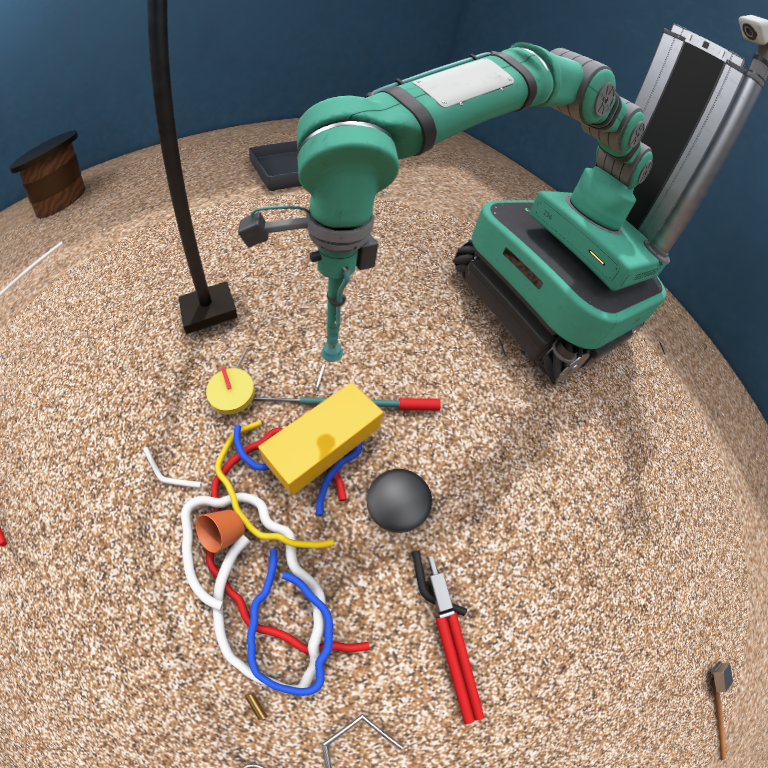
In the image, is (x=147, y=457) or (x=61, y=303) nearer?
(x=147, y=457)

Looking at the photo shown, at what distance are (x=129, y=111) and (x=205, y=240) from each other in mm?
1479

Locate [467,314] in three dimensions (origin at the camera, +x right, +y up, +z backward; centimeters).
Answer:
(23.6, 19.6, -96.7)

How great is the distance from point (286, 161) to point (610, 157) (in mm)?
1396

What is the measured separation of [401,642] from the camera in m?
0.503

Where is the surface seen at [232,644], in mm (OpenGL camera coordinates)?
(-261, -448, -454)

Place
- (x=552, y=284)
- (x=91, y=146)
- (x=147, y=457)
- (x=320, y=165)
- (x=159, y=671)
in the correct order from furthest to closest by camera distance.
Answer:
(x=91, y=146), (x=552, y=284), (x=147, y=457), (x=159, y=671), (x=320, y=165)

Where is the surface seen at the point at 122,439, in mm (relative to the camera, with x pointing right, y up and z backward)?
(-568, -121, -617)

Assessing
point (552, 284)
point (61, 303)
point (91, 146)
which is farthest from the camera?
point (91, 146)

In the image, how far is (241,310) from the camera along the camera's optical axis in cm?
85.8

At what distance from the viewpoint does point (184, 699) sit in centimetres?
37.0

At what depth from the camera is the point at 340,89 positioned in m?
1.835

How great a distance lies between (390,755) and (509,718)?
23.1cm

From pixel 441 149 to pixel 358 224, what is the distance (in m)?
1.983

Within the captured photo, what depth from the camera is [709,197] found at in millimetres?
973

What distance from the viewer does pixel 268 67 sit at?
1491 millimetres

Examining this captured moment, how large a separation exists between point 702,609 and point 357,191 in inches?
48.04

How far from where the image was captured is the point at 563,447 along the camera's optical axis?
77.1 cm

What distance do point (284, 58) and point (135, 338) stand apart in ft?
6.701

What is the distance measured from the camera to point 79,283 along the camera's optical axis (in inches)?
33.06

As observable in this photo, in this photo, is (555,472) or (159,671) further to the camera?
(555,472)

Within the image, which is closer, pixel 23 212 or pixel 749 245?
pixel 749 245

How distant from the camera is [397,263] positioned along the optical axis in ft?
3.444
